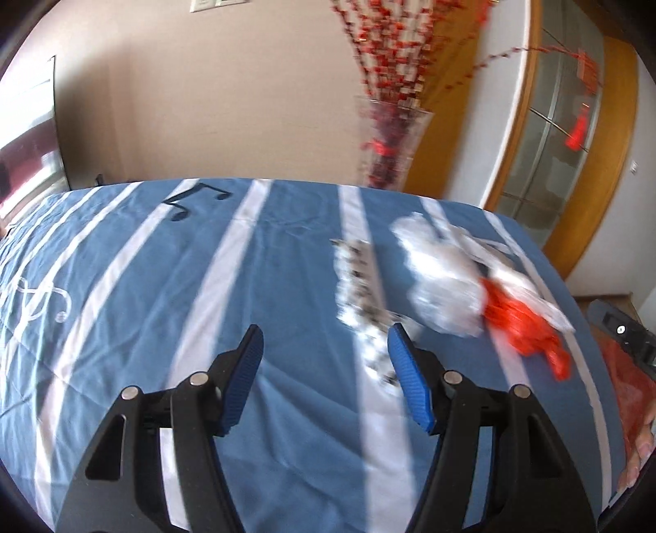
additional distance the red plastic bag at (x=521, y=324) beyond the spot at (x=162, y=431) (mm) ... 58
additional distance the spot at (x=439, y=230) beyond the spot at (x=315, y=429) (mm) ... 181
additional distance the spot at (x=379, y=128) beyond the spot at (x=431, y=419) (mm) ... 295
